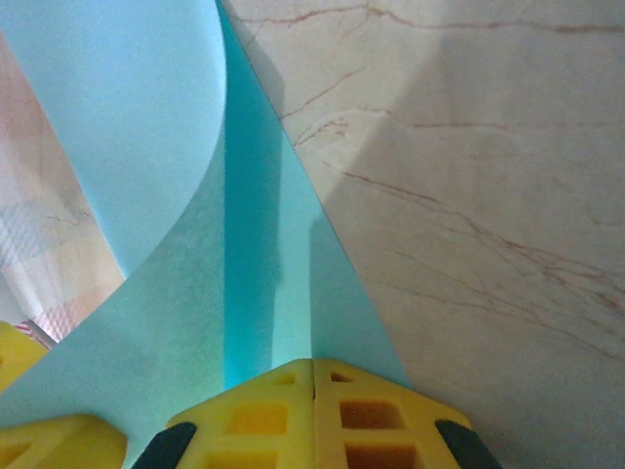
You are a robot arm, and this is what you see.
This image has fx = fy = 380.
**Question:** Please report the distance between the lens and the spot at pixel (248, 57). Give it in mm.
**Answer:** approximately 69 mm

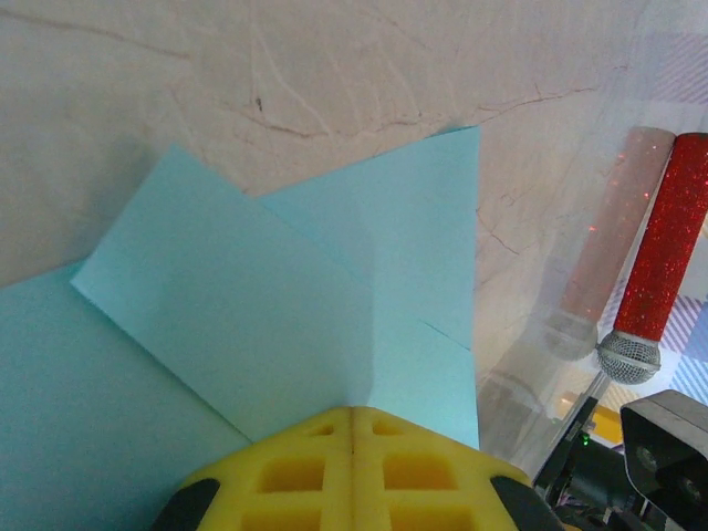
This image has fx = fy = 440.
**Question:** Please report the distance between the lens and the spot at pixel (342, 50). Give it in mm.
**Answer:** approximately 63 mm

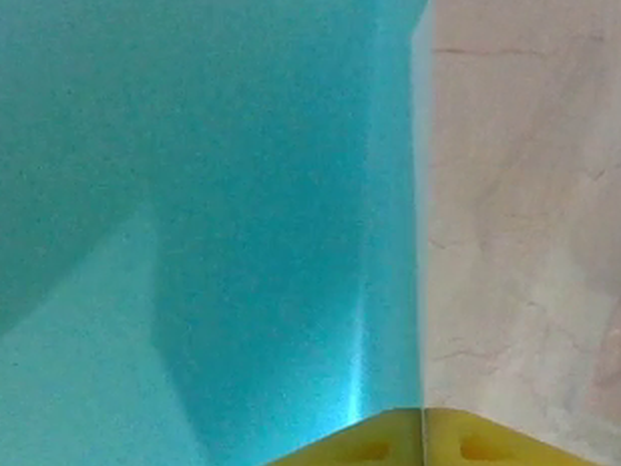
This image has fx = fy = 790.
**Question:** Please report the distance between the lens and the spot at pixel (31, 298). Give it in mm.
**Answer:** approximately 115 mm

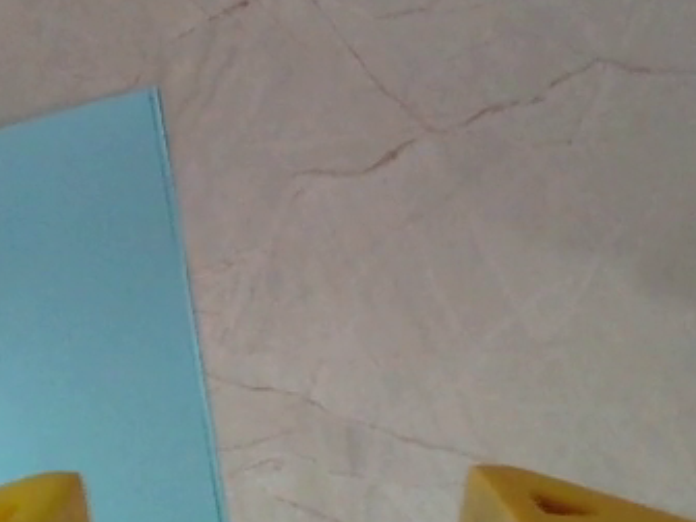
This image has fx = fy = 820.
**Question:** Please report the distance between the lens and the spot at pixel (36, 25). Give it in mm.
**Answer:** approximately 218 mm

